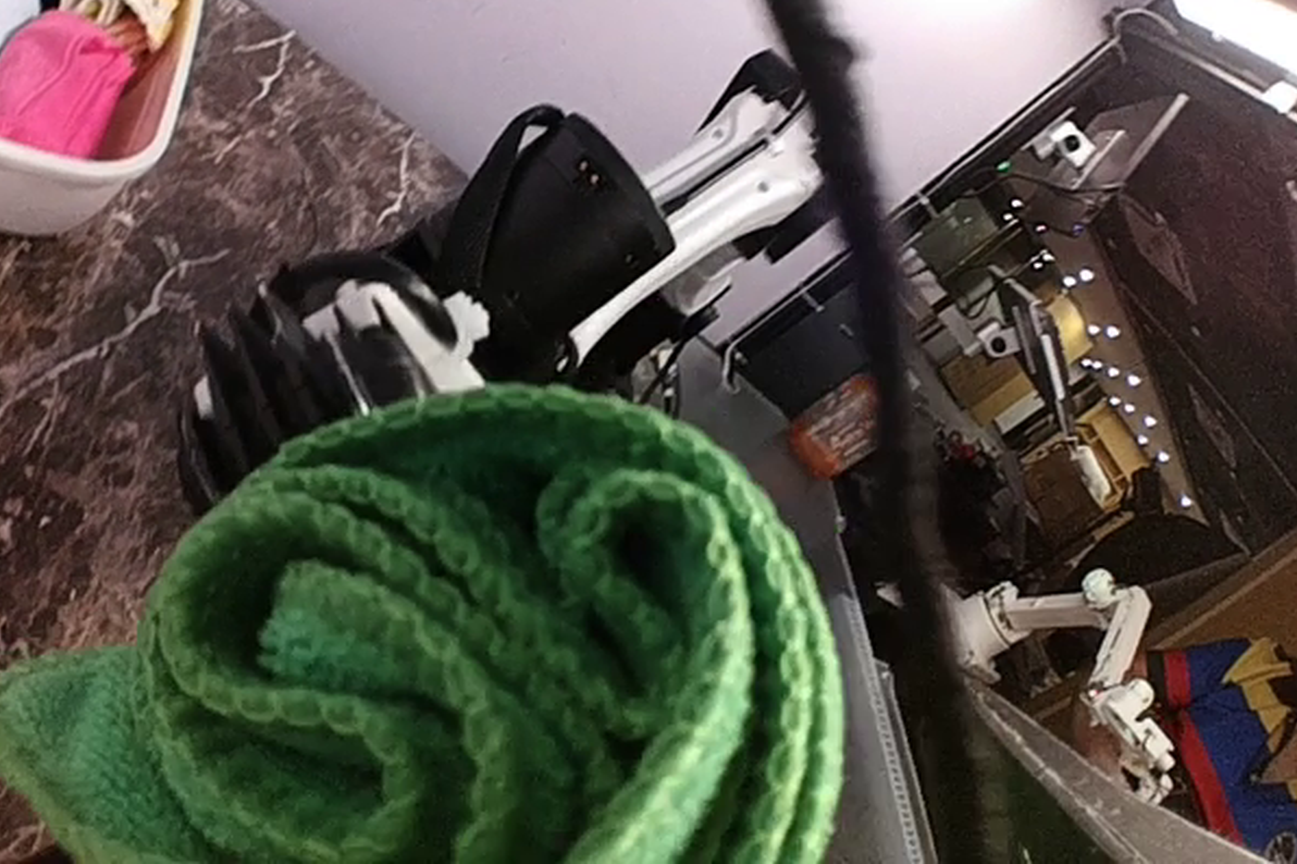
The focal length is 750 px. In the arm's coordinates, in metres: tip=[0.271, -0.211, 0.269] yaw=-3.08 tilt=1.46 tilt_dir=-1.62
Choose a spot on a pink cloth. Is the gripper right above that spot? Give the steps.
Pink cloth: at (55, 81)
Spot straight below the gripper: below the picture
Error right in the picture: about -0.244 m
Error up in the picture: about 0.283 m
Picture right, in the arm's axes = (cos(yaw), sin(yaw)) = (cos(-3.08), sin(-3.08)) = (-0.998, -0.062)
Picture up, in the arm's axes = (-sin(yaw), cos(yaw)) = (0.062, -0.998)
Move = error right * picture right + error up * picture up = -0.244 * (-0.998, -0.062) + 0.283 * (0.062, -0.998) = (0.261, -0.267) m
New position = tip + move = (0.271, -0.211) + (0.261, -0.267) = (0.532, -0.478) m
Length of the move = sqrt(0.261^2 + (-0.267)^2) = 0.373 m
Lined up (within 0.02 m)? 0.373 >= 0.02, so no
